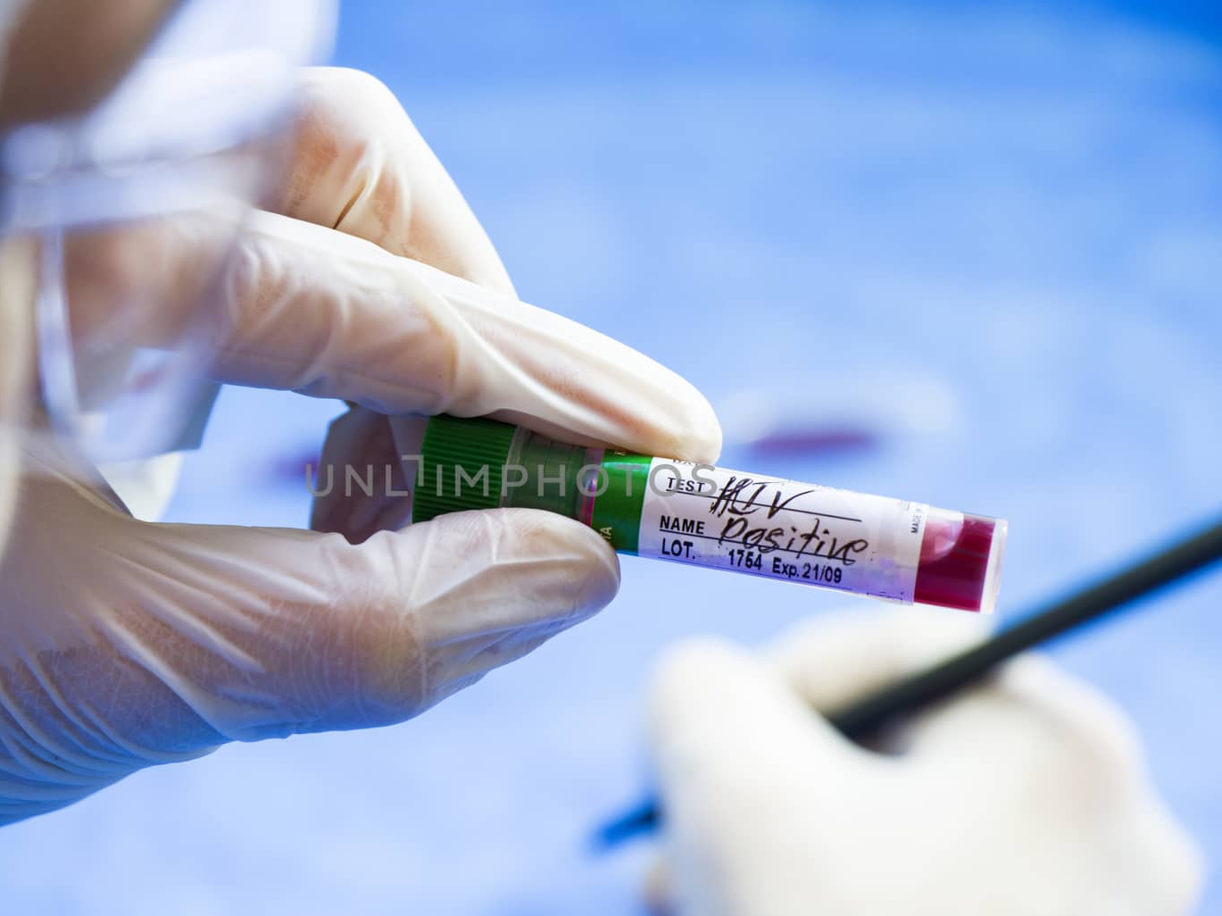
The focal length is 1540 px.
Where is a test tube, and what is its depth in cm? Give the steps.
Location: (719, 516)
Edges: (419, 460), (997, 571)
Size in pixels = √((997 - 419)² + (571 - 460)²) = 589 px
Real size ≈ 8.0 cm
Distance = focal length × real size / size in pixels = 1540 × 8.0 / 589 = 20.9 cm
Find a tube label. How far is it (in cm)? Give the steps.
Location: (783, 528)
Edges: (643, 503), (917, 554)
Size in pixels = √((917 - 643)² + (554 - 503)²) = 279 px
Real size ≈ 3.7 cm
Distance = focal length × real size / size in pixels = 1540 × 3.7 / 279 = 20.4 cm
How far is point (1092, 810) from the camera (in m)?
0.269
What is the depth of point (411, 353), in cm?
21.2
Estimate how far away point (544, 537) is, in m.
0.210
